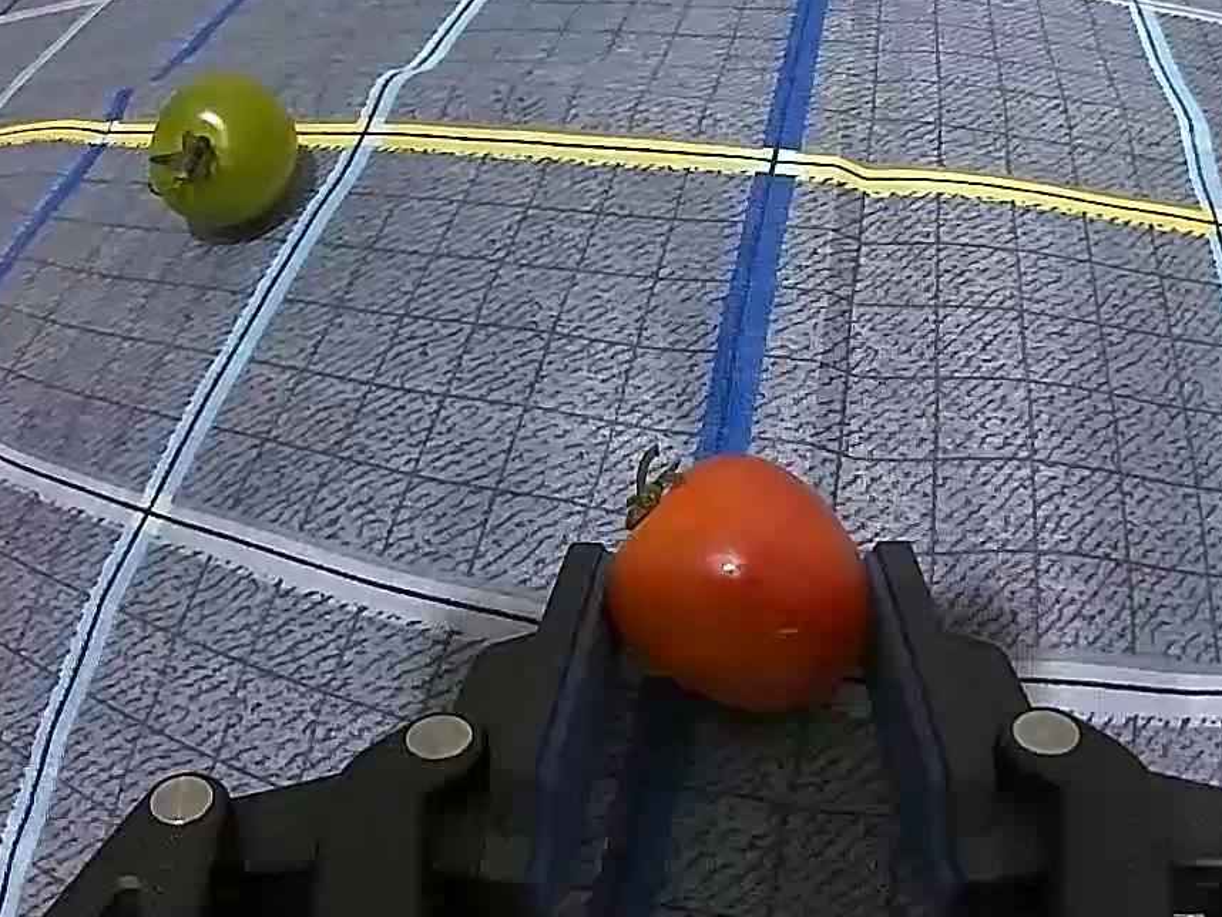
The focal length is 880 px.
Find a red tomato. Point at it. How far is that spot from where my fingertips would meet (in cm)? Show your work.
Where the fingertips would meet: at (741, 585), depth ~ 12.9 cm
Red tomato: at (738, 584), depth ~ 9.9 cm
Forward = object depth - fingertip depth = 9.9 - 12.9 = -3.0 cm
Right of the fingertips ~ -0.1 cm
Down from the fingertips ~ -0.9 cm
Straight-line distance = sqrt(forward**2 + right**2 + down**2) = sqrt((-3.0)**2 + (-0.1)**2 + (-0.9)**2) = 3.1 cm
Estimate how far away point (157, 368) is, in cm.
15.9
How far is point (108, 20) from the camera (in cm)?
27.9
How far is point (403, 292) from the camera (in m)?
0.170
